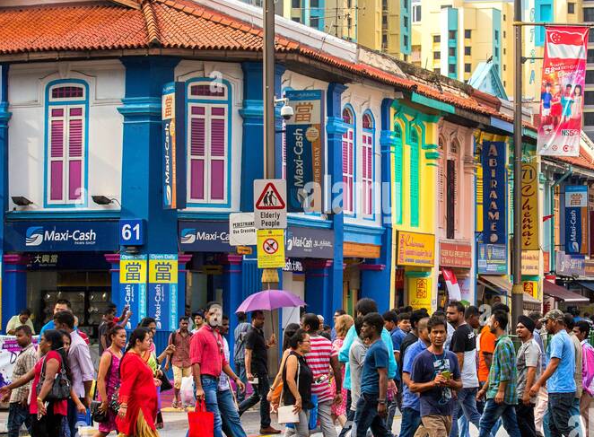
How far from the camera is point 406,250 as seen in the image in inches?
1660

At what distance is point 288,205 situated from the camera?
34786 mm

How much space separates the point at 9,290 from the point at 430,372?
22361 millimetres

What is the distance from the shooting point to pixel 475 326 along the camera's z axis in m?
19.7

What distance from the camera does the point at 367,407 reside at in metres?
16.3

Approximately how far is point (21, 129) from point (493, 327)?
1963cm

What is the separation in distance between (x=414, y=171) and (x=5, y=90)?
1264cm

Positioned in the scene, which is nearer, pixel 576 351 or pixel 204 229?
pixel 576 351

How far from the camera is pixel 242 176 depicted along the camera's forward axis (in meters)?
34.9

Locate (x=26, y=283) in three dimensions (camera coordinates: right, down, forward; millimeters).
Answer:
(-6246, 1494, 36068)

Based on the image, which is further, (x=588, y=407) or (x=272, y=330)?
(x=272, y=330)

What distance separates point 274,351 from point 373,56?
579 inches

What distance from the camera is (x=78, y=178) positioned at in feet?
115

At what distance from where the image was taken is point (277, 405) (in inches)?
712

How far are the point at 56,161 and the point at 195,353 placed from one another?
18519 millimetres

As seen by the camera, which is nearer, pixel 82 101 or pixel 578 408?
pixel 578 408

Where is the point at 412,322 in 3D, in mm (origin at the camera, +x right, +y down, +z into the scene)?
(1381, 1247, 18540)

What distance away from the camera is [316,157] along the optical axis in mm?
34655

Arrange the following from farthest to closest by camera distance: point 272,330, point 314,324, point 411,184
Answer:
point 411,184
point 272,330
point 314,324

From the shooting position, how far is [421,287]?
44409mm

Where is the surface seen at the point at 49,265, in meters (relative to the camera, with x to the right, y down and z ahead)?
(-5.65, 1.07, 35.71)

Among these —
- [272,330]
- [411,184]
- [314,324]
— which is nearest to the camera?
[314,324]

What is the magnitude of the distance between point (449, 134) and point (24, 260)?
1532 centimetres
